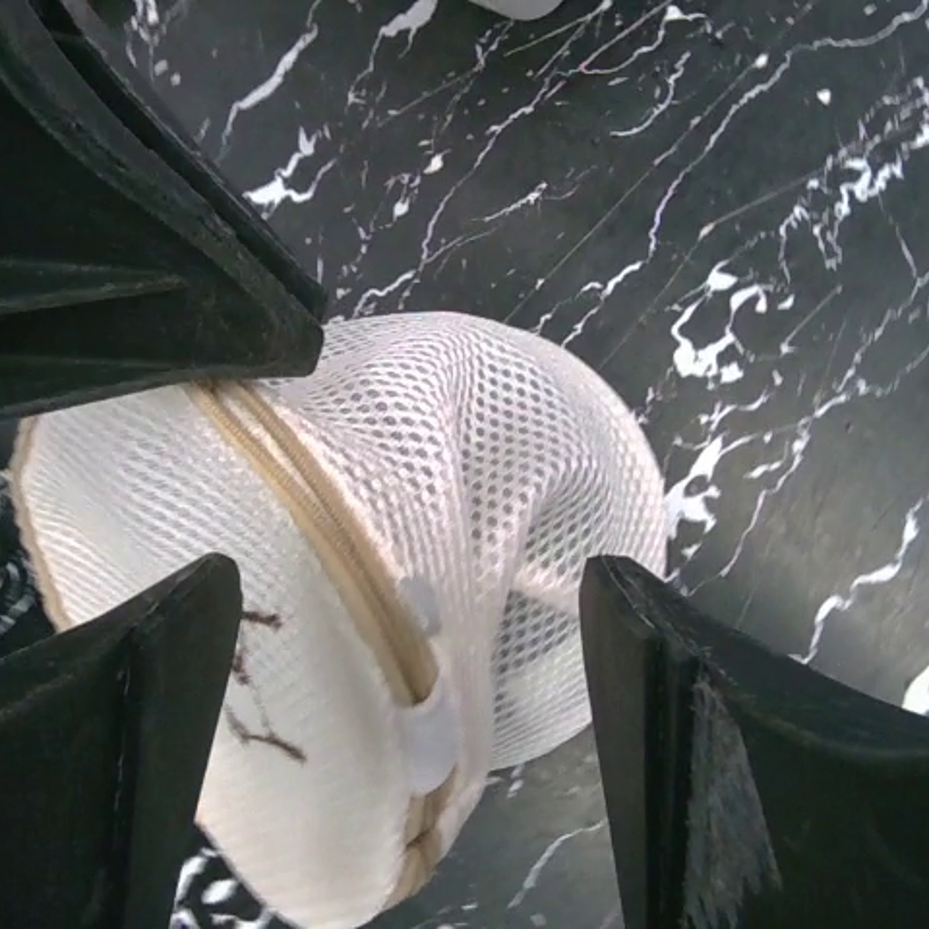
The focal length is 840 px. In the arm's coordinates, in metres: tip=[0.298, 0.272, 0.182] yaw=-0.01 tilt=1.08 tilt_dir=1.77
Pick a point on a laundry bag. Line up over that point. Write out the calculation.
Laundry bag: at (409, 484)
Spot straight below the gripper: (483, 577)
Offset right in the image ≈ -0.010 m
Offset up in the image ≈ 0.019 m
Image right, in the arm's axes = (cos(yaw), sin(yaw)) = (cos(-0.01), sin(-0.01)) = (1.000, -0.010)
Image up, in the arm's axes = (-sin(yaw), cos(yaw)) = (0.010, 1.000)
Move = offset right × image right + offset up × image up = -0.010 × (1.000, -0.010) + 0.019 × (0.010, 1.000) = (-0.010, 0.019) m
New position = tip + move = (0.298, 0.272) + (-0.010, 0.019) = (0.288, 0.291) m
Distance to move = √((-0.010)² + 0.019²) = 0.021 m
Lined up already (within 0.02 m)? 0.021 ≥ 0.02, so no
